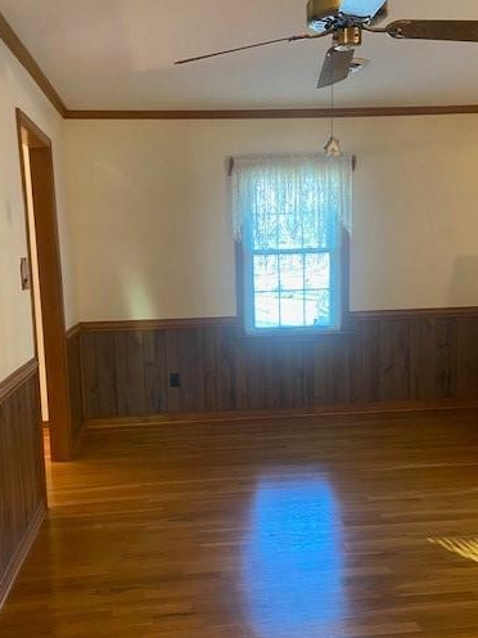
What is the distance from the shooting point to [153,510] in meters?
3.41

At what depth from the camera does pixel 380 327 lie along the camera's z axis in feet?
17.5

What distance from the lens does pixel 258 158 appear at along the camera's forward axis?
5039 millimetres

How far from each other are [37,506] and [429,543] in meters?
2.08

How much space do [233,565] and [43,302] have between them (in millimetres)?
2340

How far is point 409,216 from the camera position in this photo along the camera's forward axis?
5275 millimetres

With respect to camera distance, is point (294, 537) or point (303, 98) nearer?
point (294, 537)

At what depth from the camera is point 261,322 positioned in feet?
17.3

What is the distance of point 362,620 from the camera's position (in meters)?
2.32

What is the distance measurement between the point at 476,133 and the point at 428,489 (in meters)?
3.19

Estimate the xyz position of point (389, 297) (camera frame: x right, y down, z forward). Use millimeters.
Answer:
(1324, -183, 5336)

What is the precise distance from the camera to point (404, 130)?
5201 millimetres

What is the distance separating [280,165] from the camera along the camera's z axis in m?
5.04

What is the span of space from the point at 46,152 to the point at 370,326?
9.76 ft

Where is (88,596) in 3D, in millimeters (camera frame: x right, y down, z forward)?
(-649, 1191, 2542)

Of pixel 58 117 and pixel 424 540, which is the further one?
pixel 58 117

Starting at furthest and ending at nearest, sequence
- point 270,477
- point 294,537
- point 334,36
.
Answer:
1. point 270,477
2. point 294,537
3. point 334,36

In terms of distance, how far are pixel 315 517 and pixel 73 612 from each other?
1.38 meters

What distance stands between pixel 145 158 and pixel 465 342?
3.20 metres

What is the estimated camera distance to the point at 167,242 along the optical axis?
5105 mm

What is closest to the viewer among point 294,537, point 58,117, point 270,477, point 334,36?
point 334,36

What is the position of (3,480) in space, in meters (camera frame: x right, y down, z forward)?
(-1.06, 0.73, 2.68)

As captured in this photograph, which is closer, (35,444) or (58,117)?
(35,444)
